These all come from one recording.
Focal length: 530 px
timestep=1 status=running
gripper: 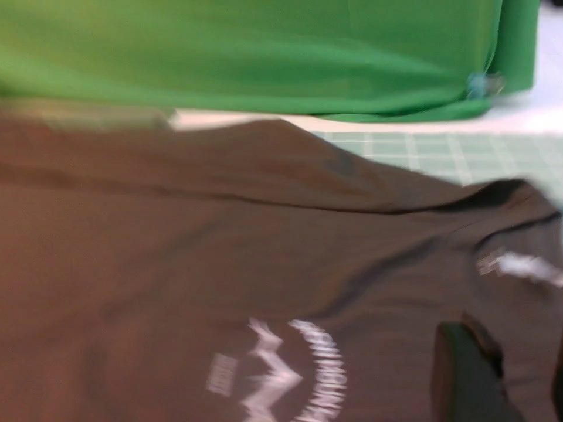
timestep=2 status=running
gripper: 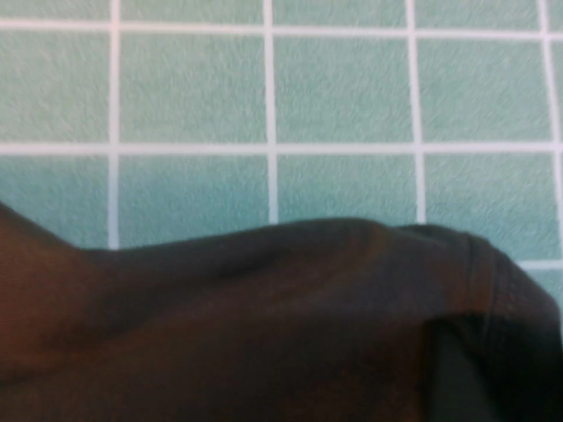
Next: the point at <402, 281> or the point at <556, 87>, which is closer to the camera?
the point at <402, 281>
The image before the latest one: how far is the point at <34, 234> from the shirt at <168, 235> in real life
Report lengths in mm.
123 mm
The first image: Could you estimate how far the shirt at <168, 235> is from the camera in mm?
477 mm
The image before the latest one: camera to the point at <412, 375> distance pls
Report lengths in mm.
319 mm
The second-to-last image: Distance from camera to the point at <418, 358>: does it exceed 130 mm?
yes
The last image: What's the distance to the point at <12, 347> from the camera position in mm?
141 mm
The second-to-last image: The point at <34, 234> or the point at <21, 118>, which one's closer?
the point at <34, 234>
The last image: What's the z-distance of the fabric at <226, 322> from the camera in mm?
138 mm
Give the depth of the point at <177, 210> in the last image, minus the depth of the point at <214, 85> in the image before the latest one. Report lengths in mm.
-540 mm
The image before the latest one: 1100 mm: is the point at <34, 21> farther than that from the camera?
no
